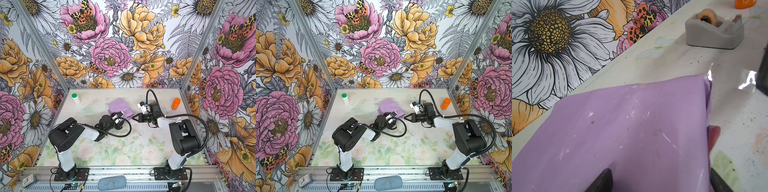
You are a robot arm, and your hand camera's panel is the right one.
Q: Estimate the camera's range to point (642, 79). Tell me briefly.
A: It's 31.2 centimetres away.
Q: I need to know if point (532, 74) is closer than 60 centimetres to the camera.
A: yep
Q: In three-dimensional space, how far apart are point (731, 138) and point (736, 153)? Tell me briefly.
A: Just about 1.8 centimetres.
